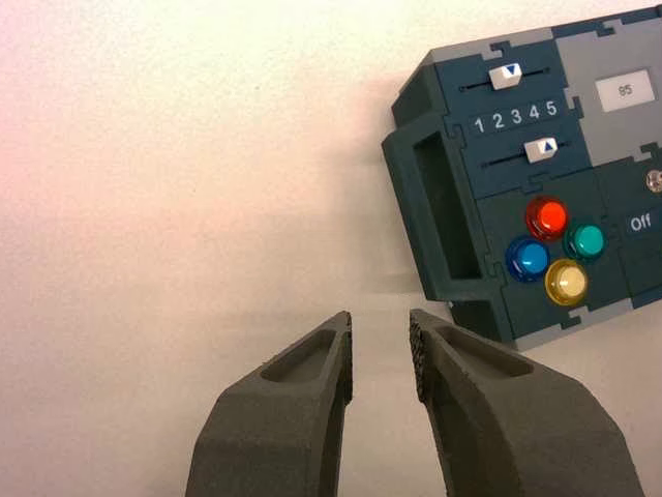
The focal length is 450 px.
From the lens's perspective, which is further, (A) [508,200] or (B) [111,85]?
(B) [111,85]

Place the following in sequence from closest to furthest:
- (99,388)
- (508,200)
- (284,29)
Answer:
1. (508,200)
2. (99,388)
3. (284,29)

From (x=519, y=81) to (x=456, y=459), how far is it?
29.1cm

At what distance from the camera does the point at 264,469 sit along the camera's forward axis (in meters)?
0.069

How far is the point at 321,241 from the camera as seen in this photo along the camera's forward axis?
14.77 inches

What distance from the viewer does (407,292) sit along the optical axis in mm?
381

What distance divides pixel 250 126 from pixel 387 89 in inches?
4.85

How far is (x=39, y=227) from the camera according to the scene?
346mm

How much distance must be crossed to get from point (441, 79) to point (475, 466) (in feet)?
0.883

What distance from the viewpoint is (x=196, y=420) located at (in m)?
0.352

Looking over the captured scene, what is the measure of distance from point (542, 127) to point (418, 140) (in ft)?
0.316

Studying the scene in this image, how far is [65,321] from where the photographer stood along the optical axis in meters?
0.344

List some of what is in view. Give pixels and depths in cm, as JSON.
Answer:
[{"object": "top switch", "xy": [658, 181], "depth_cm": 32.7}]

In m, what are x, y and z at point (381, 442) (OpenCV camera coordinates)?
(0.042, 0.161, 0.369)

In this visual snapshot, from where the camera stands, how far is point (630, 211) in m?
0.323

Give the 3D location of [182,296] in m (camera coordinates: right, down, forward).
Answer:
(-0.116, 0.038, 0.357)

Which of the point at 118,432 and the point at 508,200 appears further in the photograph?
the point at 118,432

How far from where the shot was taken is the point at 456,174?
0.305 metres
